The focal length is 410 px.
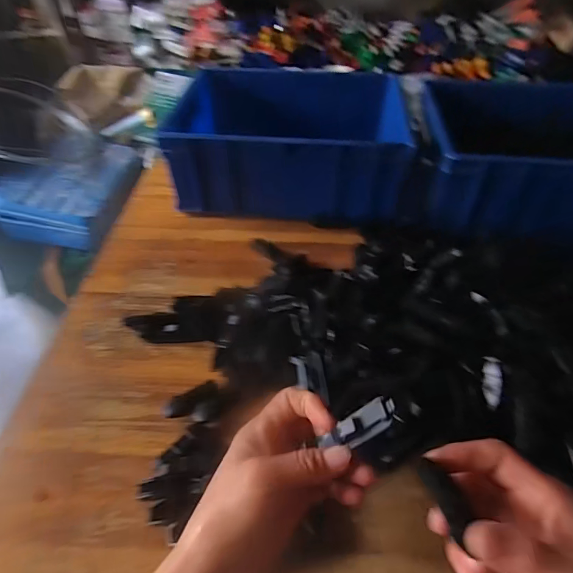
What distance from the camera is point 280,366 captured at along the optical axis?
1.341 feet

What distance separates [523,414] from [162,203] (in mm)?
534

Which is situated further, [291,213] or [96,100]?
[96,100]

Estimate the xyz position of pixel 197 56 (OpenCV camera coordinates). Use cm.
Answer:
(-38.6, -99.5, 178.7)

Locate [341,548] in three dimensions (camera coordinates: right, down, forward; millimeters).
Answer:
(41, 196, 308)

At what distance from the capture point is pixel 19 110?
1.60 metres

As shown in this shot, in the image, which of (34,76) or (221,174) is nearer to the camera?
(221,174)

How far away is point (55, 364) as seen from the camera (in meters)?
0.42

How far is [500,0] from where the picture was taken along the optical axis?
1803 millimetres

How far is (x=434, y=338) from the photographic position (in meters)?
0.38

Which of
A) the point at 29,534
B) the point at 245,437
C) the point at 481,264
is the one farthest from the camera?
the point at 481,264

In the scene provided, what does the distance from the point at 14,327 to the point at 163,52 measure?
1722 millimetres

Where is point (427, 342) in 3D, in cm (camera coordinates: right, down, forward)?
(13.0, 5.2, 38.2)

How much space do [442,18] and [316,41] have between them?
0.57 meters

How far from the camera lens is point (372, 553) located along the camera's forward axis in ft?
1.01

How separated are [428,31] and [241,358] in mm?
1889

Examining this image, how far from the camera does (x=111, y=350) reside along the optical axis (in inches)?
17.34

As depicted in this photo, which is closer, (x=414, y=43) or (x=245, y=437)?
(x=245, y=437)

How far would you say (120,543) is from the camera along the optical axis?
0.32 m

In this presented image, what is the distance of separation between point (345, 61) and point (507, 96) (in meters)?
1.33

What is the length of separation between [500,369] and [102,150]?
1.36 m

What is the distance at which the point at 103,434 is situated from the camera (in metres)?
0.37

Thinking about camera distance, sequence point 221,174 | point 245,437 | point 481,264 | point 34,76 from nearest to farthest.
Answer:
point 245,437
point 481,264
point 221,174
point 34,76
